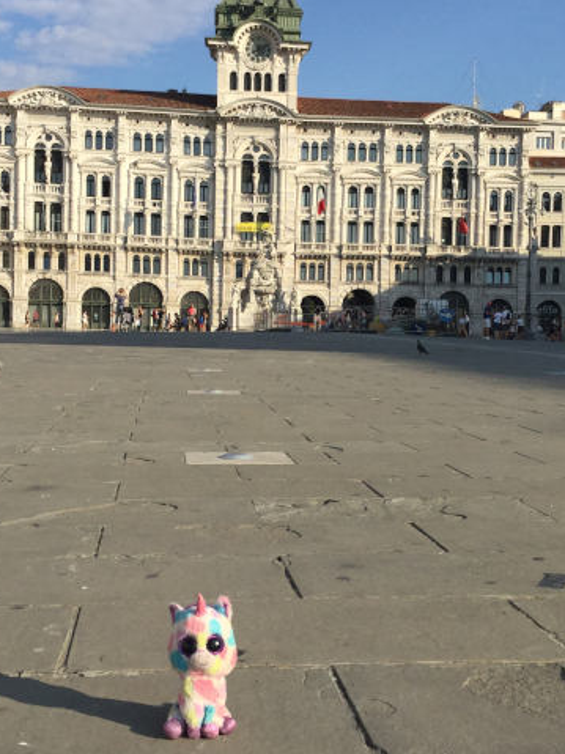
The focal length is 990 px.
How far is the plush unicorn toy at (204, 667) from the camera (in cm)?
213.1
